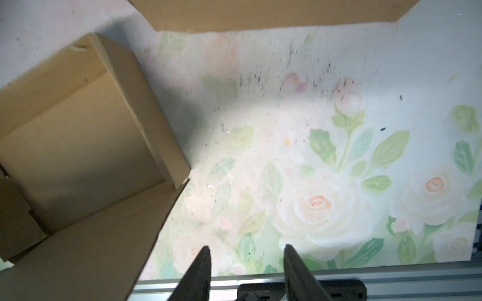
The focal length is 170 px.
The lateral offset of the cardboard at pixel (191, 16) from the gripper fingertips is 54 millimeters left.
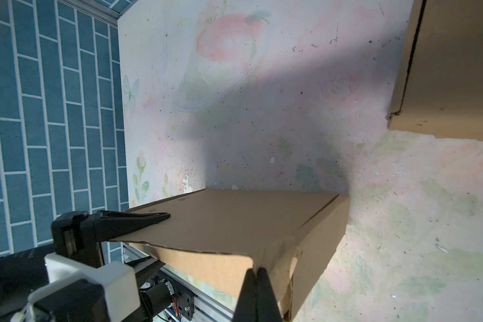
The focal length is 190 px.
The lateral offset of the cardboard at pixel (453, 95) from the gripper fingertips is 169 millimeters right.
